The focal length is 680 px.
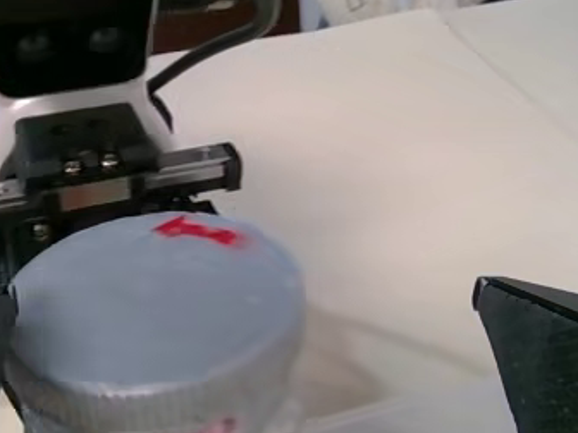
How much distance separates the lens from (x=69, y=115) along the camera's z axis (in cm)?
18.3

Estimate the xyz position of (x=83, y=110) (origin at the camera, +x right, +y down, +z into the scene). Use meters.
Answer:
(-0.057, -0.029, 0.185)

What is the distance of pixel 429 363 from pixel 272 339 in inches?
9.10

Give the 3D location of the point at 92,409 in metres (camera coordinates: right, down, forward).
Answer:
(-0.027, 0.026, 0.089)

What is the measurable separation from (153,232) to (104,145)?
0.211 ft

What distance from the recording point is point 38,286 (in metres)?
0.109

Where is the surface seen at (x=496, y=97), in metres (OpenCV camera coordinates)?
(0.151, -0.088, 0.530)

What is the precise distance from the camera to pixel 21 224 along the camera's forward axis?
0.169 metres

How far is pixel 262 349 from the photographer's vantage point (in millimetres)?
95

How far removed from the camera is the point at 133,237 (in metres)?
0.118

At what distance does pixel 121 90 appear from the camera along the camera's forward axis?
7.34 inches

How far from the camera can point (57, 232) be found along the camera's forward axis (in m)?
0.172

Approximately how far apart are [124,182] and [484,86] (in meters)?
0.426

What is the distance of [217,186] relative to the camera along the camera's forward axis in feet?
0.634

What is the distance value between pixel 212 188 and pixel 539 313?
0.117 metres

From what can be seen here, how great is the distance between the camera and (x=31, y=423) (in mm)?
99
